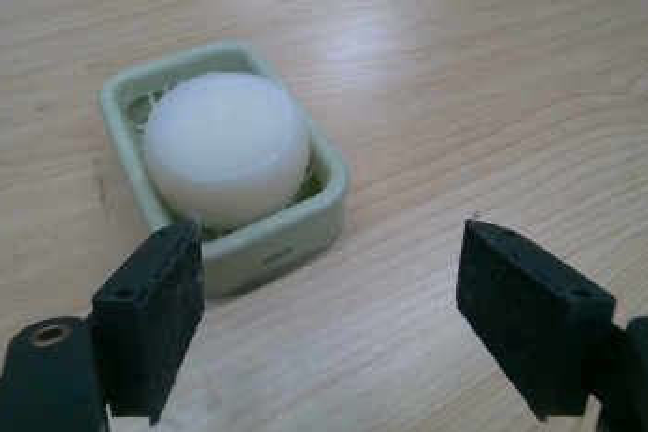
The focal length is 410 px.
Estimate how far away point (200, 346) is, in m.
0.163
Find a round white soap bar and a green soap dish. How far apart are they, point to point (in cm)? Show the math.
Round white soap bar: pixel (226, 133), depth ≈ 15.1 cm
Green soap dish: pixel (247, 253), depth ≈ 15.8 cm
Offset across the image ≈ 4.5 cm
Depth offset = 15.8 − 15.1 = 0.7 cm
Straight-line distance = √(offset across the image² + depth offset²) = √(4.5² + 0.7²) = 4.6 cm
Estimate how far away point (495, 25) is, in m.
0.283
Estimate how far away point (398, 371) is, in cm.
15.8
